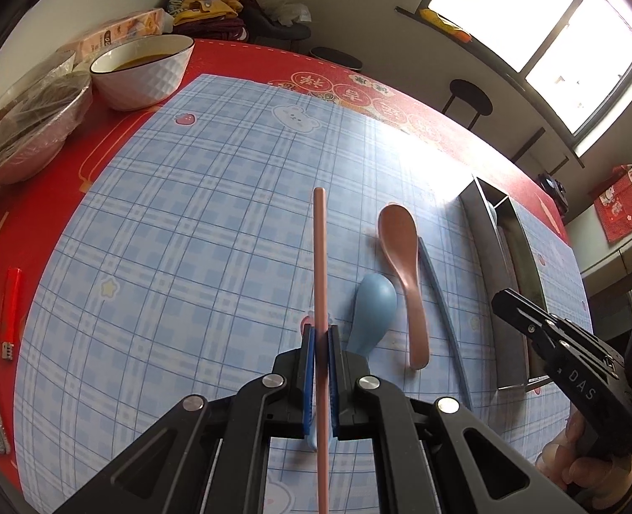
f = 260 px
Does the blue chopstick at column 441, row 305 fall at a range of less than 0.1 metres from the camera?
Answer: No
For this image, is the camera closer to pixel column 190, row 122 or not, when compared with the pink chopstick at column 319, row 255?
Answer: No
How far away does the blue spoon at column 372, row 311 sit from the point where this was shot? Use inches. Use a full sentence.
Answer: In this image, the depth of the blue spoon at column 372, row 311 is roughly 7 inches.
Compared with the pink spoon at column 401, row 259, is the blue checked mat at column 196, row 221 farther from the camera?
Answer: No
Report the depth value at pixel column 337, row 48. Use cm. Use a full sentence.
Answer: The z-distance from the camera to pixel column 337, row 48 is 88 centimetres.
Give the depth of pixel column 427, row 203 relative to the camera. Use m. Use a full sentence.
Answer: Relative to the camera, pixel column 427, row 203 sits at a depth of 0.29 metres.
